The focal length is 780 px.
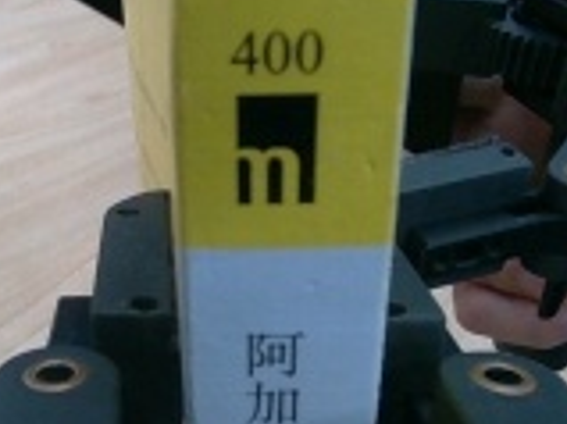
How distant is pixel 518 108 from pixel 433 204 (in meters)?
0.09

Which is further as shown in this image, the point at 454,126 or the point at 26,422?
the point at 454,126

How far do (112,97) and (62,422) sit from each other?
1.423ft

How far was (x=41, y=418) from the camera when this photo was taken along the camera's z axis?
6.5cm

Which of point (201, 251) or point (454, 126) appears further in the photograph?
point (454, 126)

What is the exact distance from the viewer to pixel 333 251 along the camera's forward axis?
0.06 meters

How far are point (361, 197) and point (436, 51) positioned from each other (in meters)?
0.15

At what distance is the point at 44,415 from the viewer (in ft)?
0.22

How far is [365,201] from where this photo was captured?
63 millimetres

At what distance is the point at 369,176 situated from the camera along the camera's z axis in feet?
0.20

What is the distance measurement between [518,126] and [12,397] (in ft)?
0.58

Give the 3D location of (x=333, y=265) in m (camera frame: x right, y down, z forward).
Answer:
(0.004, 0.004, 0.064)

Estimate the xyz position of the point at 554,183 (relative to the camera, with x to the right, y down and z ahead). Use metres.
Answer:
(0.047, -0.005, 0.145)

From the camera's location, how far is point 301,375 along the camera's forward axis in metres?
0.07

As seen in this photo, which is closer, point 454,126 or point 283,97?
point 283,97

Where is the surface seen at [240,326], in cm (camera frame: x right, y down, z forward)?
(-0.4, 1.0, 6.6)

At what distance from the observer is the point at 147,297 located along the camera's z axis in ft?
0.28

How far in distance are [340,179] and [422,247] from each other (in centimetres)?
7.8

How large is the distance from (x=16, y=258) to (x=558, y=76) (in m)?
0.23

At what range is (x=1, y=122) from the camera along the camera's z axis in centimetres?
41.1

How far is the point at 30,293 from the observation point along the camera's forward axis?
317 millimetres
